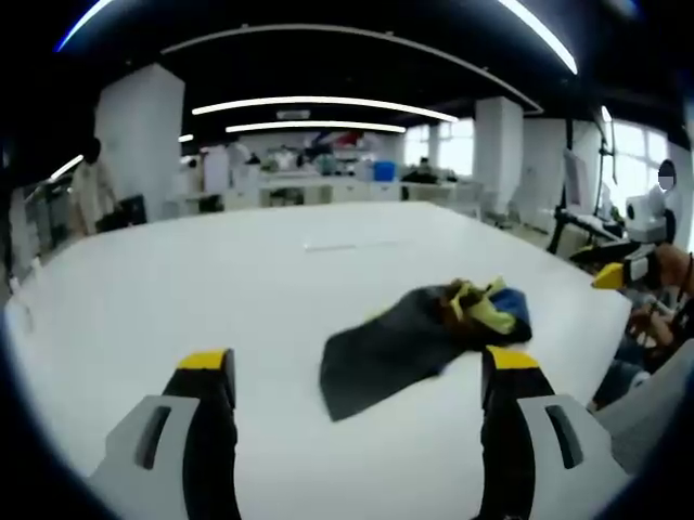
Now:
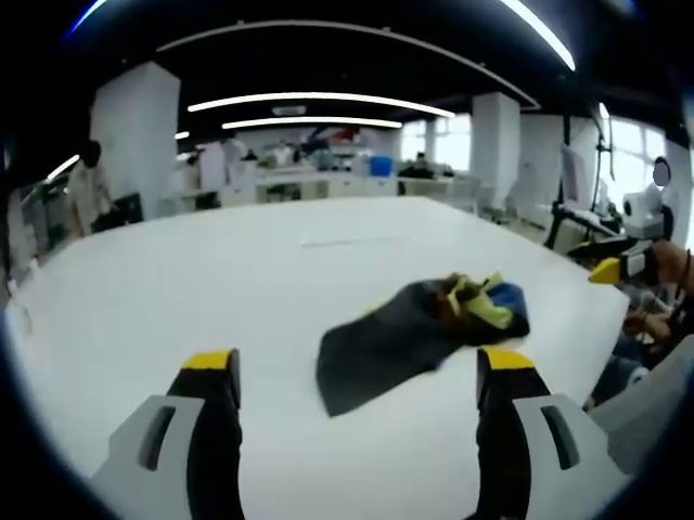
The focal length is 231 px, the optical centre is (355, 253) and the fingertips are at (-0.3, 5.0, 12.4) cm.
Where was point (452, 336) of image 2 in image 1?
[455, 341]
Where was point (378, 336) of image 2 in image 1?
[382, 340]
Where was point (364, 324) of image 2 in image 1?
[368, 329]
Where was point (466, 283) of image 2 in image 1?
[470, 289]
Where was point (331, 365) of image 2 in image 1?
[335, 370]
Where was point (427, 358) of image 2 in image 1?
[431, 363]
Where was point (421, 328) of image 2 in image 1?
[424, 334]
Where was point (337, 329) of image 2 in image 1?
[341, 335]
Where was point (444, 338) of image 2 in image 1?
[447, 343]
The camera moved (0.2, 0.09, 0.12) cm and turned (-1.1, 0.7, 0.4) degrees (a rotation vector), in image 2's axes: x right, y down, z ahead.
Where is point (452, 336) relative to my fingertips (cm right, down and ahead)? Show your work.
Same point in image 1: (455, 341)
Lens distortion: too large to triangulate
Estimated depth ~ 24.8 cm
Right of the camera ~ 11.7 cm
Down from the camera ~ 10.0 cm
Offset = (right, down, depth) - fingertips = (11.7, 10.0, 24.8) - (-0.3, 5.0, 12.4) = (12.0, 5.0, 12.4) cm
Would the fingertips close on that exact spot? no
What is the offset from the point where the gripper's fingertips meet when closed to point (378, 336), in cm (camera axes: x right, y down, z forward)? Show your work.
Same point in image 1: (382, 340)
Lens distortion: small
Without the rotation = (382, 340) rotated by (1.1, -0.7, -0.4) degrees = (380, 335)
Disparity in x = 380 - 378 = 2 px, too small to triangulate
Estimated depth ~ 24.7 cm
Right of the camera ~ 2.6 cm
Down from the camera ~ 9.3 cm
Offset = (right, down, depth) - fingertips = (2.6, 9.3, 24.7) - (-0.3, 5.0, 12.4) = (2.9, 4.3, 12.3) cm
Would the fingertips close on that exact spot? no
